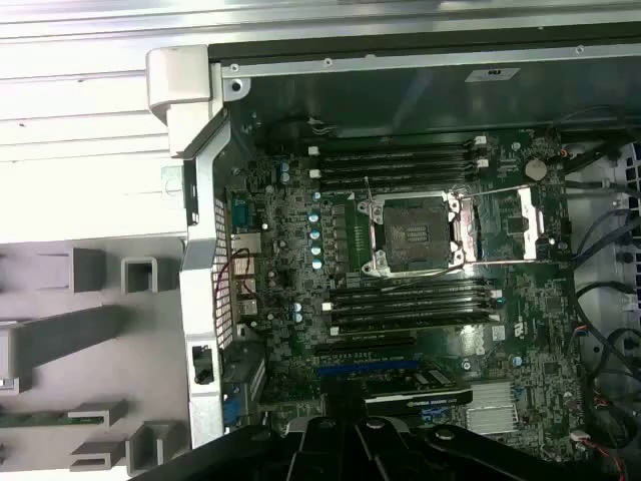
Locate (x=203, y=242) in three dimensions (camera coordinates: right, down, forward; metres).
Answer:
(-0.064, -0.002, 0.219)

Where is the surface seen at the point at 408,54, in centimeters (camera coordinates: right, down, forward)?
(4.7, -10.3, 21.3)

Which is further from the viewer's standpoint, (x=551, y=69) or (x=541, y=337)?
(x=541, y=337)

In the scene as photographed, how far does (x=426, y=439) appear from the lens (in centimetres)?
10.9

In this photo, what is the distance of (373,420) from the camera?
0.394 ft

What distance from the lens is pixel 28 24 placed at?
37.8 cm

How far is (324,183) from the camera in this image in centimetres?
35.6

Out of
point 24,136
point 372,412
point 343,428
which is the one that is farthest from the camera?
point 24,136

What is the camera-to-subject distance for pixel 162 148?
0.376 metres

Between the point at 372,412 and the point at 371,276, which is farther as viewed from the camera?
the point at 371,276

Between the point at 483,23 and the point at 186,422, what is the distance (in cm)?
47.4

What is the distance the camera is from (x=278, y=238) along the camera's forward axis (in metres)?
0.358

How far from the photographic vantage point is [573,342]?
34.9 cm

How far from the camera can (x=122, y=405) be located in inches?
14.10

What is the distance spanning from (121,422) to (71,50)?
14.01 inches

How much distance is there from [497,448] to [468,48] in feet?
0.648

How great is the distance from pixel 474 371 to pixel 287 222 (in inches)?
8.48

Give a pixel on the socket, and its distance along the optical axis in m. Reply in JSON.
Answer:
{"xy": [413, 233], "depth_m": 0.358}
